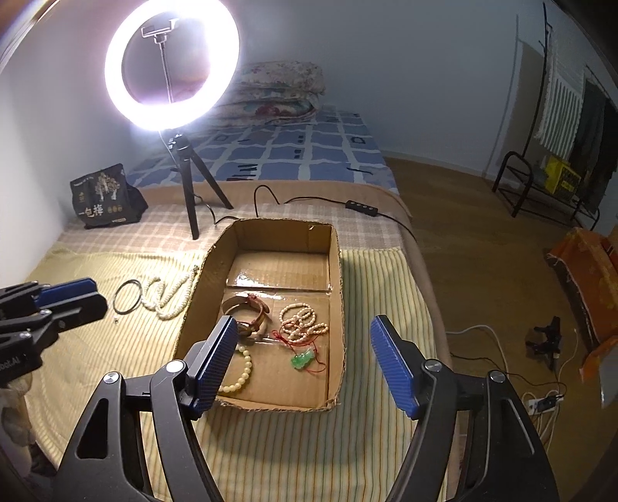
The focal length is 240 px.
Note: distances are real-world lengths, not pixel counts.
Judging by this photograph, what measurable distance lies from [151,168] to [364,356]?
0.936m

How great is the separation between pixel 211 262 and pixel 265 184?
315 millimetres

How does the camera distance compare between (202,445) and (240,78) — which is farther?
(240,78)

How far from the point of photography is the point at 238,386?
9.30 inches

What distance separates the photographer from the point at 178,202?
1.713ft

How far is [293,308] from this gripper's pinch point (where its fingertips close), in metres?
0.192

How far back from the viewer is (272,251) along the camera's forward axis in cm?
39.1

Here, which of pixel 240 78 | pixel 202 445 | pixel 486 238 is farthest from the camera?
pixel 486 238

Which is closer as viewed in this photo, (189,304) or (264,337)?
(189,304)

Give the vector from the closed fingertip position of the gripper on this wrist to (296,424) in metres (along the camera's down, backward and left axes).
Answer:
(0.150, -0.086, 0.009)

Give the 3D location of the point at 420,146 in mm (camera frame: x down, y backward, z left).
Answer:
(-799, -1454, -849)

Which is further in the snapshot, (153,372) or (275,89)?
(275,89)

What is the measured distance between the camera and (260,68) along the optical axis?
80.2 centimetres

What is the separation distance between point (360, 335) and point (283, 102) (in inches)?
41.27

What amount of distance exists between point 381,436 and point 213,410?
19.6cm

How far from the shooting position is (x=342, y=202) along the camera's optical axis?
1.663 ft

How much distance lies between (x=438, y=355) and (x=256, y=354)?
0.249 meters

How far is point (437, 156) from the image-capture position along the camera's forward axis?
1482 mm

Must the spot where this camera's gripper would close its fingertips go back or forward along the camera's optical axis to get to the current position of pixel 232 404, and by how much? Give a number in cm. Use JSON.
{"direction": "forward", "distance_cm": 4.7}

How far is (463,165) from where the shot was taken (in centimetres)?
147.4

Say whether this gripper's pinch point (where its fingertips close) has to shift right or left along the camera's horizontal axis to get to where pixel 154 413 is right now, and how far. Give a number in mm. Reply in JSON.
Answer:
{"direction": "left", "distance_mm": 46}

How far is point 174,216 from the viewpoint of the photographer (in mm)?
482

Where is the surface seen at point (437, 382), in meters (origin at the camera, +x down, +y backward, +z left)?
(0.043, -0.063, -0.045)

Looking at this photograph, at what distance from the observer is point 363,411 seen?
22.5 cm

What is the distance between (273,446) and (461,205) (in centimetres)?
145.1

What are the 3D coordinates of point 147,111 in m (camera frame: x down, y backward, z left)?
(-0.254, -0.290, 0.274)

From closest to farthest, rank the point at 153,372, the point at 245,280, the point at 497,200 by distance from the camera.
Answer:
the point at 153,372, the point at 245,280, the point at 497,200
